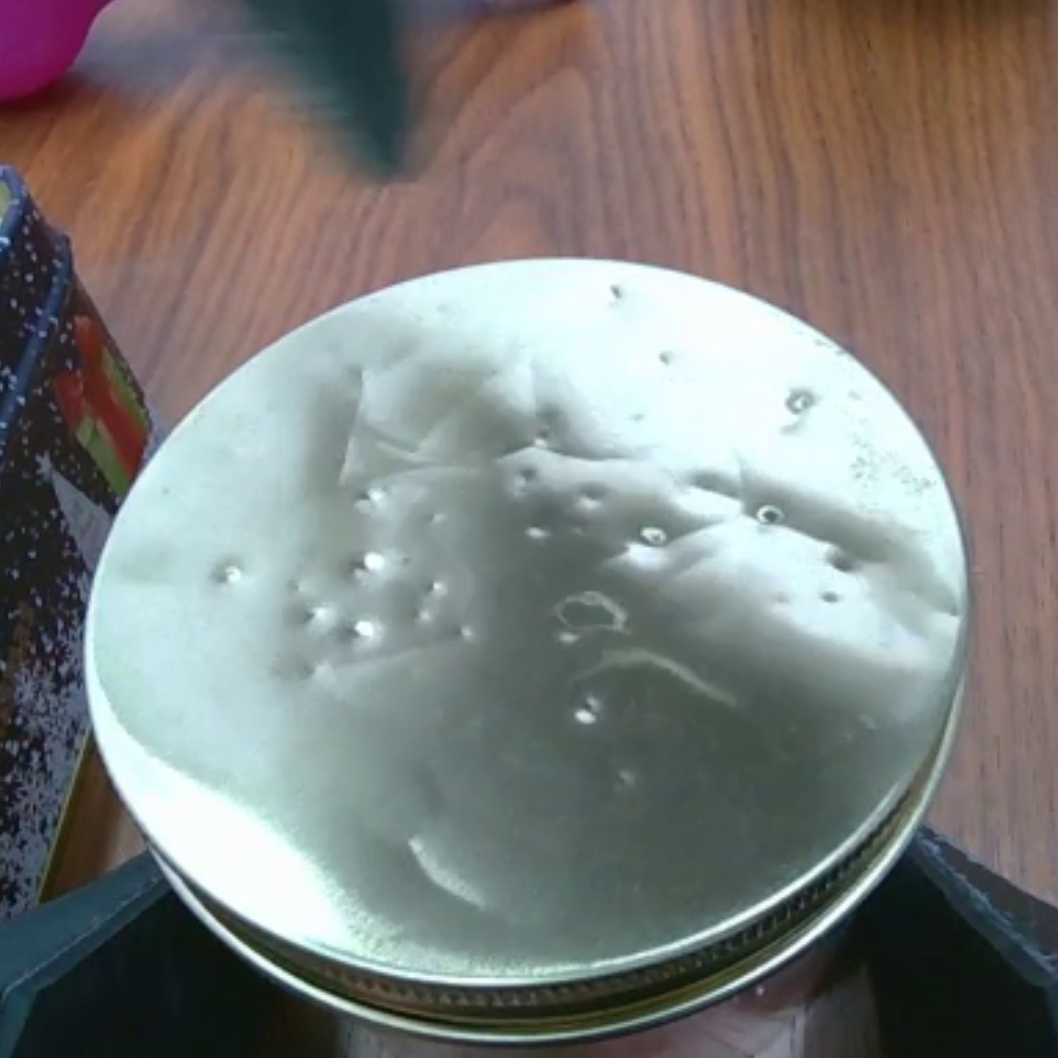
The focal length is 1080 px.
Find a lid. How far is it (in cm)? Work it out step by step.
Location: (523, 633)
Edge pixels: (89, 652), (961, 601)
Size in the image = √((961 - 89)² + (652 - 601)²) = 873 px
Physical size ≈ 7.8 cm
Depth = focal length × physical size / size in the image = 1080 × 7.8 / 873 = 9.6 cm
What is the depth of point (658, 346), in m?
0.112
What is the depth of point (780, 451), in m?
0.104
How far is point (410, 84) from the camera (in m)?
0.098
